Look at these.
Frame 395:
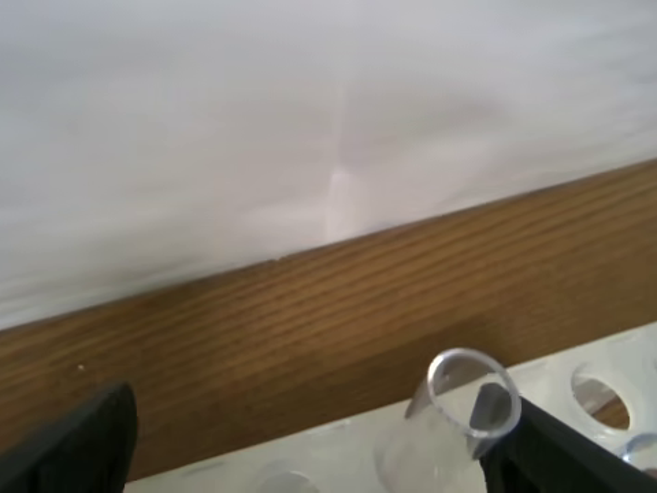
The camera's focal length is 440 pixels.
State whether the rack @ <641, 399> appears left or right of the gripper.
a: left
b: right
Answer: b
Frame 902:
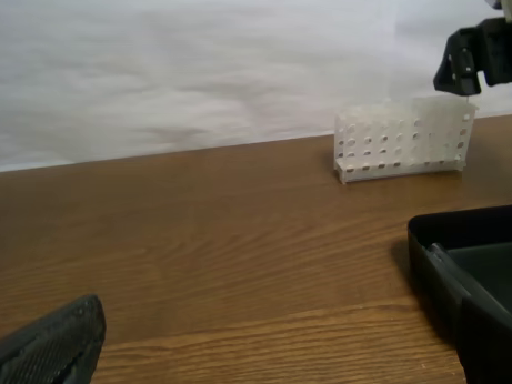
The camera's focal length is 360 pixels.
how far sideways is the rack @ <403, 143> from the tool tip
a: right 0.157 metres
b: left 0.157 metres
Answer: a
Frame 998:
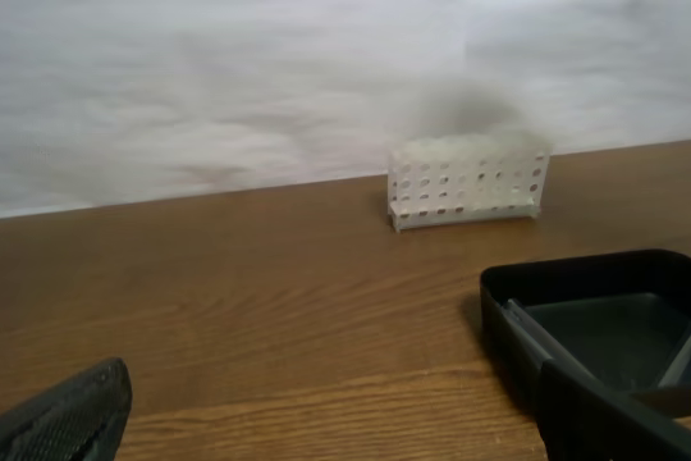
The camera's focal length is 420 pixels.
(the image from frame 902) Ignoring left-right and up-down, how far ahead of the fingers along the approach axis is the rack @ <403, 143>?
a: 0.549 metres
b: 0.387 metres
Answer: b
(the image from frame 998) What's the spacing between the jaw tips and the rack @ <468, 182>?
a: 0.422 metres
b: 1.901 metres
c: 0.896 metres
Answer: a
